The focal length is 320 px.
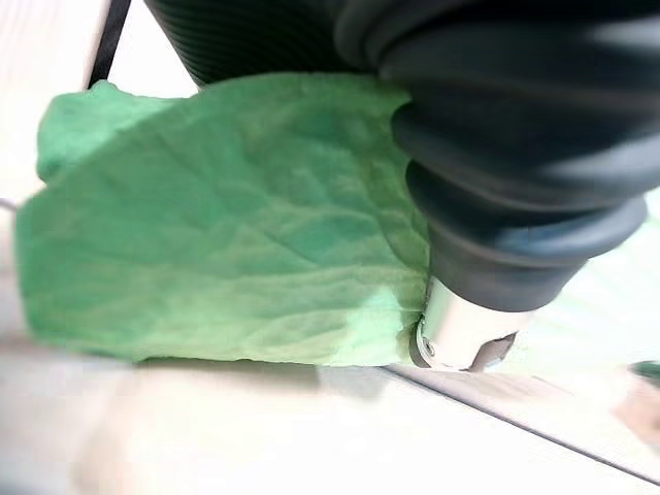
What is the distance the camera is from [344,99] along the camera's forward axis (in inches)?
2.84

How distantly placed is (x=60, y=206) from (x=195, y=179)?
3.9cm

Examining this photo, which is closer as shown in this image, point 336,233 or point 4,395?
point 336,233

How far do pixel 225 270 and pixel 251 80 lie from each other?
0.051 m

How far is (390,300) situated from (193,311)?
6.3 cm

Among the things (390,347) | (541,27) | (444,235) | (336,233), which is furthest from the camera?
(390,347)

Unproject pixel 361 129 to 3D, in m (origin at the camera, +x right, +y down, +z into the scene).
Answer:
(0.006, -0.032, 0.075)

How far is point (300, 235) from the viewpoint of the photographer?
90mm

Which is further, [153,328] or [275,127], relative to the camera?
[153,328]

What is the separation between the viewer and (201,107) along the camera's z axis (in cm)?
7.7

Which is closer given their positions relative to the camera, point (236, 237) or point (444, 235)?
point (444, 235)

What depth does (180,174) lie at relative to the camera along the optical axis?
0.084 meters

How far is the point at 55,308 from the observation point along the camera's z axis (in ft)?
0.326

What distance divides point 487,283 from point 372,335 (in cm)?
4.8

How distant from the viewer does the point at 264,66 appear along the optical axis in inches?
3.05

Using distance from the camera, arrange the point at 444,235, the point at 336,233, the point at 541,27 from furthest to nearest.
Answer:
1. the point at 336,233
2. the point at 444,235
3. the point at 541,27

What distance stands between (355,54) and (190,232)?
6.2 cm

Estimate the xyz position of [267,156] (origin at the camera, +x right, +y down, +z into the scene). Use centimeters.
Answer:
(-1.7, -2.8, 8.0)

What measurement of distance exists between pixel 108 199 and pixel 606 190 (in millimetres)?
108

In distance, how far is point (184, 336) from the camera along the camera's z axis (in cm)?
11.0

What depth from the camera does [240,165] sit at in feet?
0.269

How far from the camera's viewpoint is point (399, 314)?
105mm

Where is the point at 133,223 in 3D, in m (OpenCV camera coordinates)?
(-0.055, -0.012, 0.088)
